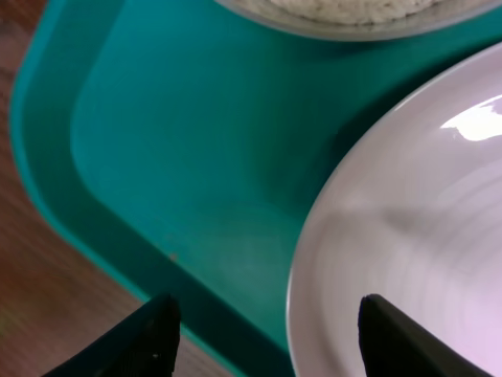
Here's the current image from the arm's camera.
To aim at the teal tray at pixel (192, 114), must I shift up or down in what my camera sees?
Options: down | up
up
The white plate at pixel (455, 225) is on the left or the right of the end effector?
Options: left | right
right
Tell me if the teal tray is further right than the fingers.
Options: No | Yes
No
